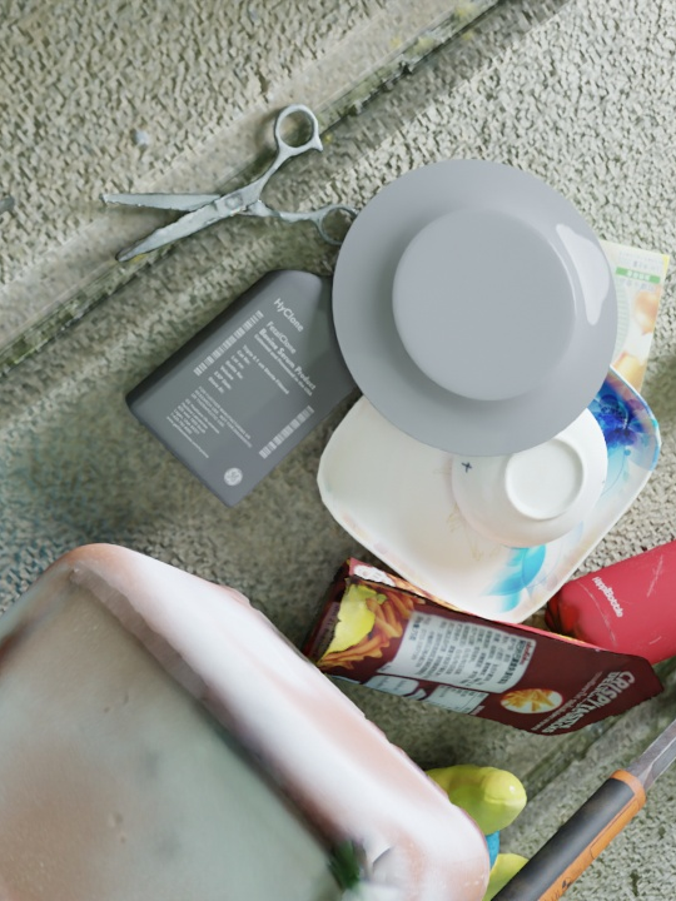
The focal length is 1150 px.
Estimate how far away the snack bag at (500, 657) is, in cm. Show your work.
Opposite edges: (332, 579), (658, 692)
Real span ≈ 21.6 cm
Span in the image = √((658 − 332)² + (692 − 579)²) = 345 px
Distance from the camera = focal length × real span ÷ span in the image = 1150 × 21.6 ÷ 345 = 72.0 cm
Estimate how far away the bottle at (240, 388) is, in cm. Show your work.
Opposite edges: (162, 444), (329, 283)
Real span ≈ 13.7 cm
Span in the image = √((329 − 162)² + (444 − 283)²) = 232 px
Distance from the camera = focal length × real span ÷ span in the image = 1150 × 13.7 ÷ 232 = 67.9 cm
